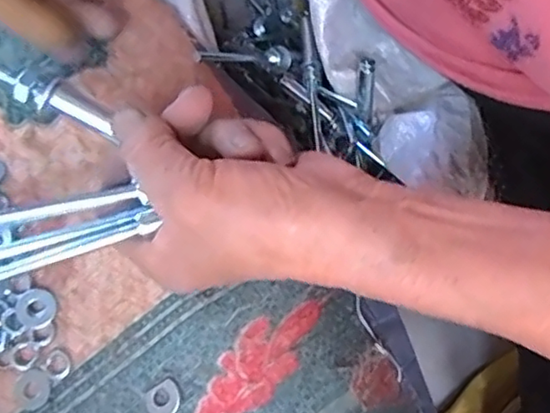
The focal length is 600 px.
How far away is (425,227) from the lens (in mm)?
234

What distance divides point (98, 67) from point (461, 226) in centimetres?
21.0

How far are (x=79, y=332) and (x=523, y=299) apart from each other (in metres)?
0.206

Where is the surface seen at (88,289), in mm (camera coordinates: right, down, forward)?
(-88, 40, 305)

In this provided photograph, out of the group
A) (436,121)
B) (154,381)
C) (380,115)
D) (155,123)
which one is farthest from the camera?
(380,115)

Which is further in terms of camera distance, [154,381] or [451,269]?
[154,381]

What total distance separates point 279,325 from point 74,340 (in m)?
0.099

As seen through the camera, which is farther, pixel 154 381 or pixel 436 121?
pixel 436 121

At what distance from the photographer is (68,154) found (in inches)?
12.70

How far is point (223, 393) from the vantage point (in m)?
0.274

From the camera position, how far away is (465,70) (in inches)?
13.18

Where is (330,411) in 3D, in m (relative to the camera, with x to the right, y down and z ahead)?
(0.025, 0.093, 0.268)

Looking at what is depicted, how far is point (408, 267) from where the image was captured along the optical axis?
22.5 centimetres

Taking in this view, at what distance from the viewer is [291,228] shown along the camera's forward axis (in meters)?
0.228

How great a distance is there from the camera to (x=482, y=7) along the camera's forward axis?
0.258 m

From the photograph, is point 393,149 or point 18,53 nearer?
point 18,53

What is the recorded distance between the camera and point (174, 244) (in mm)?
250

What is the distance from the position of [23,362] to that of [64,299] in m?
0.035

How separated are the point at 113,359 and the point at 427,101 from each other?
0.272 m

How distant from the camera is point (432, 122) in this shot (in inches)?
15.34

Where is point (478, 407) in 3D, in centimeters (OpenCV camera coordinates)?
(23.7, 23.5, 66.8)

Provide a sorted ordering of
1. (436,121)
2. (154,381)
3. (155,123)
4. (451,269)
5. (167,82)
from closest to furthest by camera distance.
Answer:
1. (451,269)
2. (155,123)
3. (154,381)
4. (167,82)
5. (436,121)

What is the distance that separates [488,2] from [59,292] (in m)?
0.241
